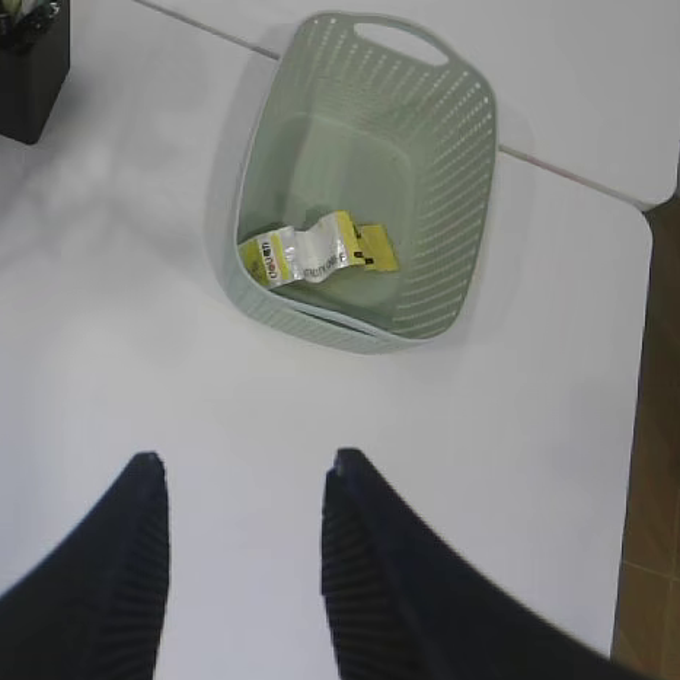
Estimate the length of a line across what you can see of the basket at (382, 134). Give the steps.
Real size ≈ 16.9 cm
Opposite edges: (250, 154), (486, 213)
Size in the image = sqrt((486 - 250)^2 + (213 - 154)^2) = 243 px
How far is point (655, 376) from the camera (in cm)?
137.9
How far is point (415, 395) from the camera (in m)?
0.505
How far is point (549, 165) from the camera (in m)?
0.585
